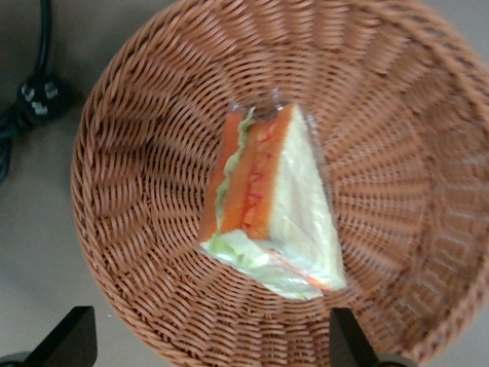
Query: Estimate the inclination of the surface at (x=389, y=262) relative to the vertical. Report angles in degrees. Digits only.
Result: 83
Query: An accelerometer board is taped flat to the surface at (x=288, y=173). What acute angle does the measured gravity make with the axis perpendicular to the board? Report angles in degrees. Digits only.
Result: 71
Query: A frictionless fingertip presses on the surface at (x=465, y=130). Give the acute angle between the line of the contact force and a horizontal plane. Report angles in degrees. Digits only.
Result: 26
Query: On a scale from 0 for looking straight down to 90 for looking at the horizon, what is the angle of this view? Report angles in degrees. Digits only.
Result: 14
